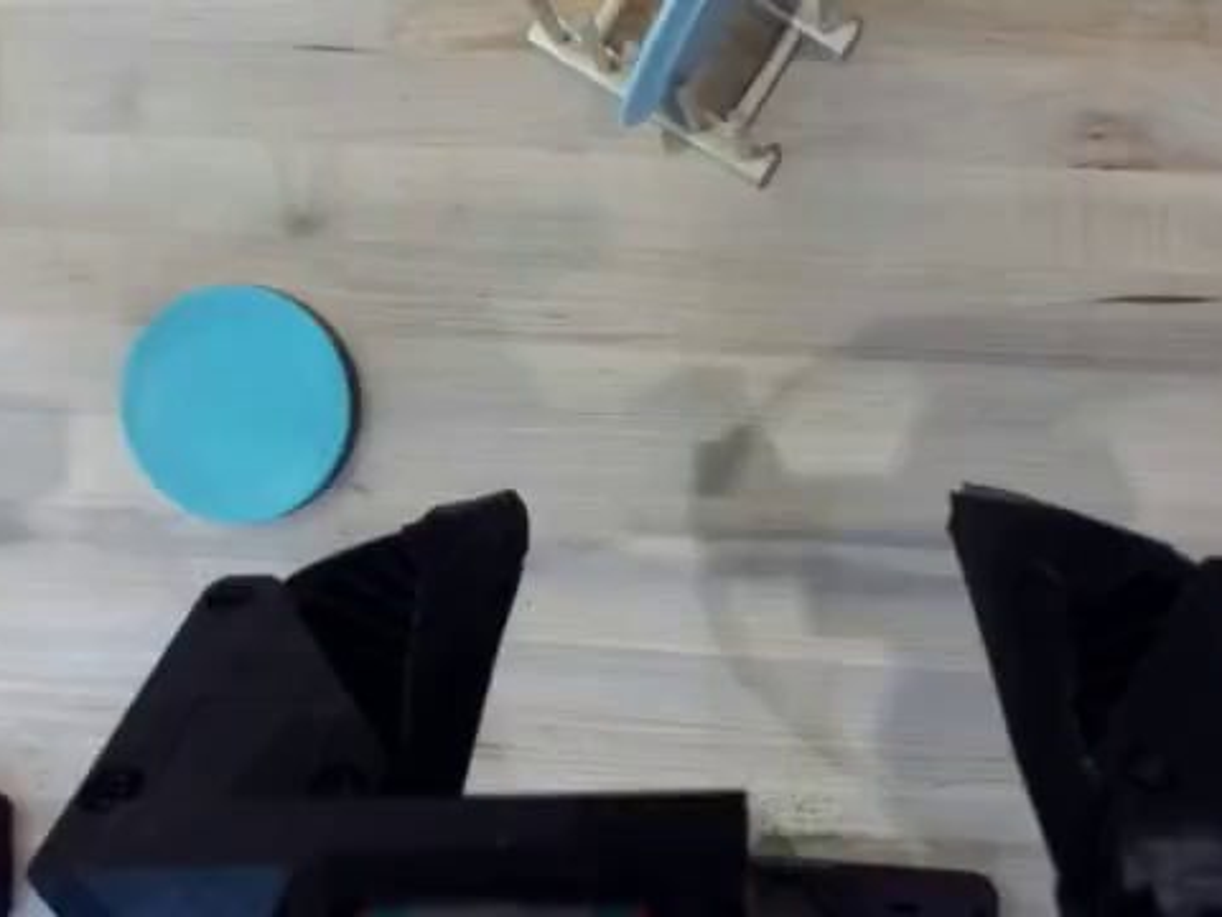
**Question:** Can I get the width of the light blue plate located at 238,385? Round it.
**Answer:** 12 cm

